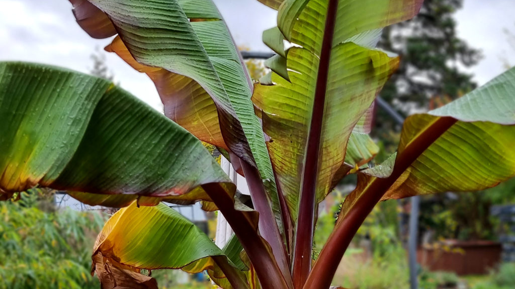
- how far away is the white post at (221, 220) from the camera in this shot
(in metres) Tell me briefly.
- Maybe 3.62 m.
- Estimate the distance between the camera and pixel (262, 157). (in metres) Tell me briefly.
- 3.45 m, roughly.
- What is the depth value of pixel (129, 243) in metres? Tell me briefly.
- It's about 3.34 m away.
